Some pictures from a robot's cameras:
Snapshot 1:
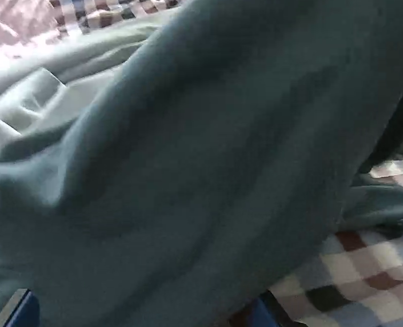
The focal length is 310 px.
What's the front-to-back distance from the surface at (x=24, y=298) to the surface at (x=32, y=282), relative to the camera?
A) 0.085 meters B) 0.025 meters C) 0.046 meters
B
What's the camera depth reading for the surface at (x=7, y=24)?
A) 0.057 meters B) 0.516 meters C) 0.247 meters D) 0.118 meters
B
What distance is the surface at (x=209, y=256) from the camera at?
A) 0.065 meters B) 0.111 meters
B
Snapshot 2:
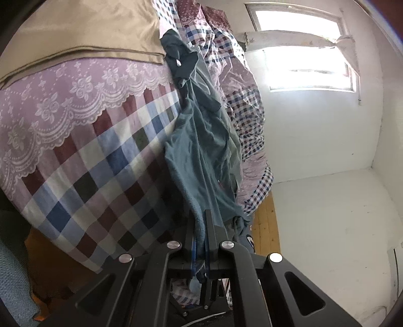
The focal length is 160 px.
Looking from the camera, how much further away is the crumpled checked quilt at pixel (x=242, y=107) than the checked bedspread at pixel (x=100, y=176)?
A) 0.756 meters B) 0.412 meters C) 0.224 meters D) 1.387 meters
A
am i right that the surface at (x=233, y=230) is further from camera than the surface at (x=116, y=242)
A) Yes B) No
A
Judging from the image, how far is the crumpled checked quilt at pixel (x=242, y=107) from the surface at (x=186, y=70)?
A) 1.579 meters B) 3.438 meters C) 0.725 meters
C
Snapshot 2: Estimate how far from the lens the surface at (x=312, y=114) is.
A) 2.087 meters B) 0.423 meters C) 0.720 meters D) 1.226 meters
D
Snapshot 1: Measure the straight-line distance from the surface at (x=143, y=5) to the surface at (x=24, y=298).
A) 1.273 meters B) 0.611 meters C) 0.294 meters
B
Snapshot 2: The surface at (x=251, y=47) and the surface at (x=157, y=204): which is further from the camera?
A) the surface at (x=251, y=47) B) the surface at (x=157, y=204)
A
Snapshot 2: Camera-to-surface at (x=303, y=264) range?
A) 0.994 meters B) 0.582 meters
A
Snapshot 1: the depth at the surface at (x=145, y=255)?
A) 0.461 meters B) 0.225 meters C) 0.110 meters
C
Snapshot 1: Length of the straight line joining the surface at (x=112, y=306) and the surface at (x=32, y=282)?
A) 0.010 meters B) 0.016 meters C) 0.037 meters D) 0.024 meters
C
